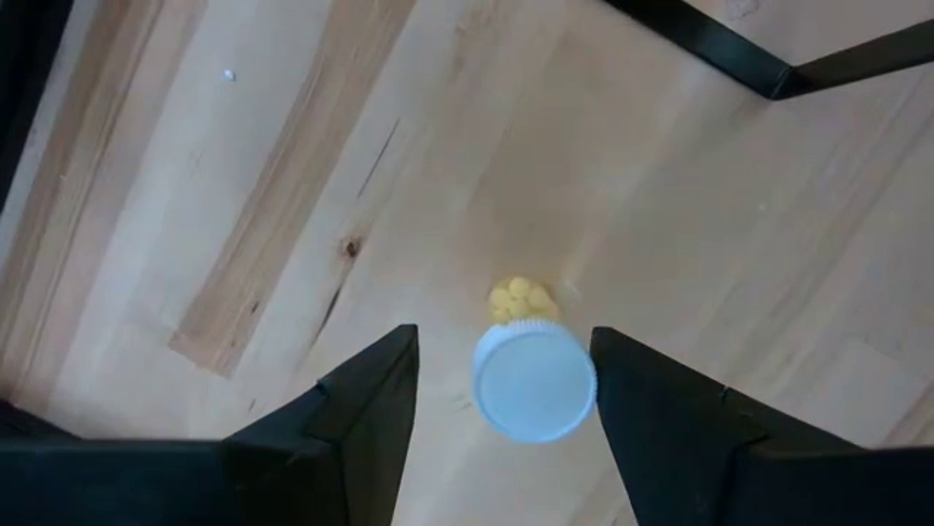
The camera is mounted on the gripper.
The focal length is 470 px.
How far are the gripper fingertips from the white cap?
Distance from the claw tips to the white cap is estimated at 0.015m.

